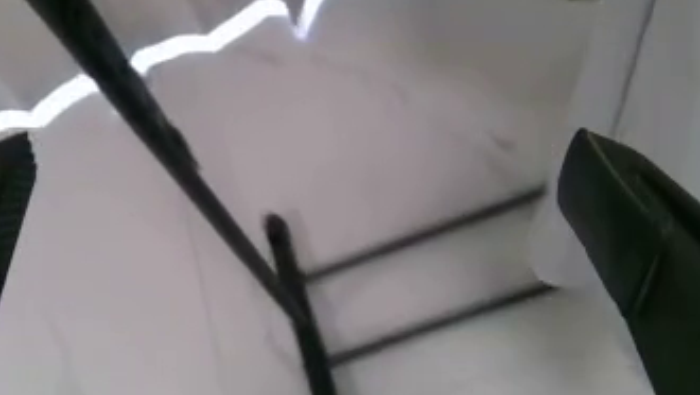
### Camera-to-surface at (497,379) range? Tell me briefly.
Looks like 102 cm.

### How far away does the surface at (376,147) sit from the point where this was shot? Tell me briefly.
Around 124 cm.

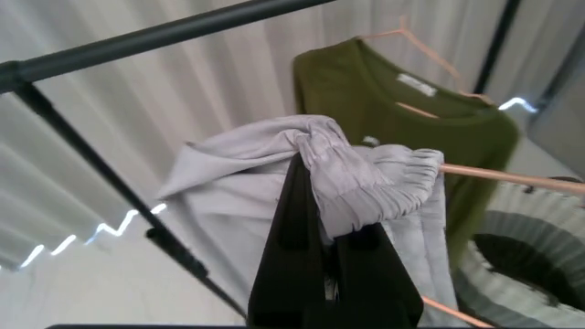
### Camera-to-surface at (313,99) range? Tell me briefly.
Looks like 64 cm.

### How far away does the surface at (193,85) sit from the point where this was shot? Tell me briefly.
Around 116 cm.

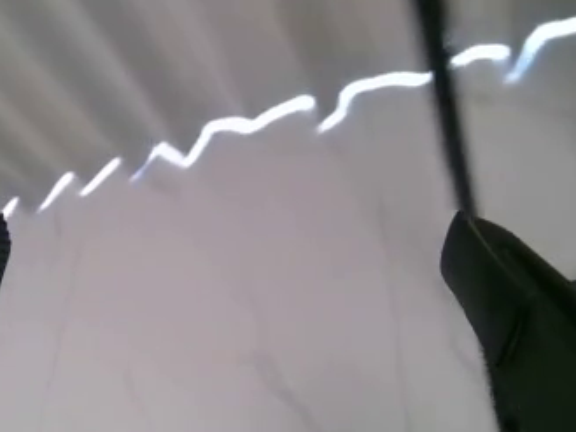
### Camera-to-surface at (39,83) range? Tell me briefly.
Looks like 133 cm.

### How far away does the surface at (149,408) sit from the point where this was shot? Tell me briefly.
Around 115 cm.

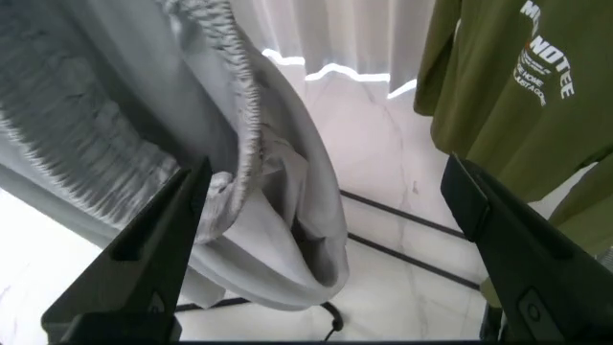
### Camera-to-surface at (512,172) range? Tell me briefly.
Looks like 47 cm.

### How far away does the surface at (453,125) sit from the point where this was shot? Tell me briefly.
Around 61 cm.

